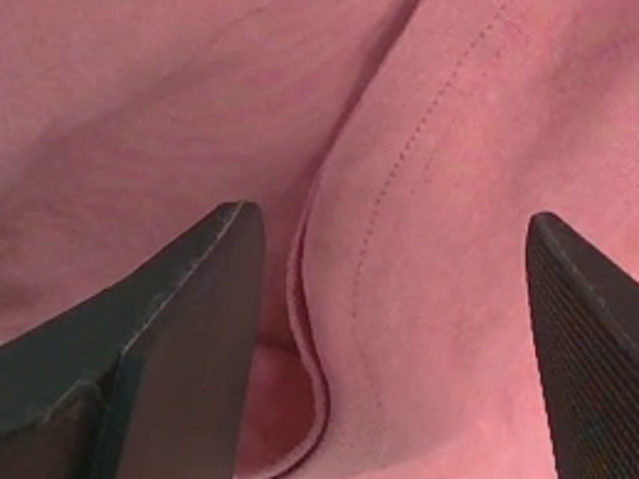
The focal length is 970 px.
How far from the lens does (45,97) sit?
15.8 centimetres

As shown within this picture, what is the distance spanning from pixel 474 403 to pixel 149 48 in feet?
0.363

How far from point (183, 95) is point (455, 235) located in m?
0.061

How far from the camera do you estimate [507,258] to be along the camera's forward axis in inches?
7.92

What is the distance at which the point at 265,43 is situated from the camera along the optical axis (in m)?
0.170

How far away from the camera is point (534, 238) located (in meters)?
0.138

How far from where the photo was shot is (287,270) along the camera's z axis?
18.9 centimetres

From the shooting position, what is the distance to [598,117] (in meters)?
0.187

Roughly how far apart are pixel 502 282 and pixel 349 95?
5.5 centimetres

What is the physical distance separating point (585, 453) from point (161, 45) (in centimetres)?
9.7

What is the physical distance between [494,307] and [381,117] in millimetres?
53

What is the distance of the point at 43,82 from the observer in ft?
0.514

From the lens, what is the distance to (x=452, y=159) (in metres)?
0.186

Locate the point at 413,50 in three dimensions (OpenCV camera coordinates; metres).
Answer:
(0.017, -0.035, 0.175)

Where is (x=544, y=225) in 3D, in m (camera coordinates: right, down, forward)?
(0.031, -0.002, 0.132)

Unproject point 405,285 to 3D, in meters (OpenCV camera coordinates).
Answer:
(0.017, 0.009, 0.194)

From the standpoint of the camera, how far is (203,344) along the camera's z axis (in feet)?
0.373
